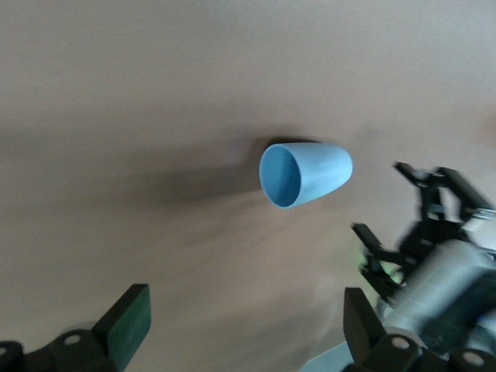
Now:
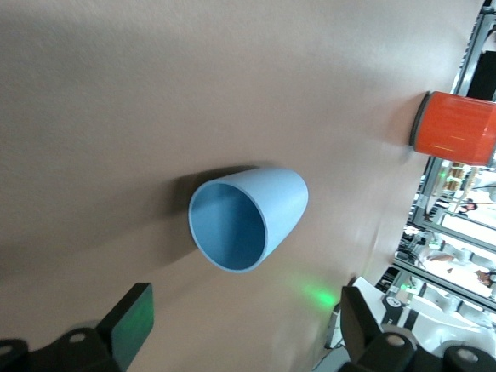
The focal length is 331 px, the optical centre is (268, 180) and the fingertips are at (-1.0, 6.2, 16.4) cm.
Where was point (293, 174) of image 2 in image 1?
[342, 153]
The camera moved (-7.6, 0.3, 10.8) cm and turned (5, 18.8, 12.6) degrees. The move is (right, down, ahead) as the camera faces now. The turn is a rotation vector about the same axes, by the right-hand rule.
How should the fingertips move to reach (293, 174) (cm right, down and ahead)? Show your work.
Match in image 1: (342, 153)
Lens distortion: small
Corrected for the turn = (342, 153) rotated by (-5, -18.8, -12.6) degrees = (228, 179)
Disparity in x = 228 - 293 = -65 px
Pixels from centre = 228 - 268 = -40 px
Depth = (focal length · move right - pixels from centre · move ahead) / disparity = (331 · (-7.6) - (-40) · 10.8) / (-65) = (-2515.6 - (-432)) / (-65) = -2083.6 / (-65) = 32.1 cm
Right of the camera = (x - centre x) · depth / focal length = (293 - 268) · 32.1 / 331 = 2.4 cm
Down from the camera = (y - centre y) · depth / focal length = (174 - 180) · 32.1 / 331 = -0.6 cm
Offset = (right, down, depth) - fingertips = (2.4, -0.6, 32.1) - (-1.0, 6.2, 16.4) = (3.4, -6.8, 15.7) cm
Between the fingers? no
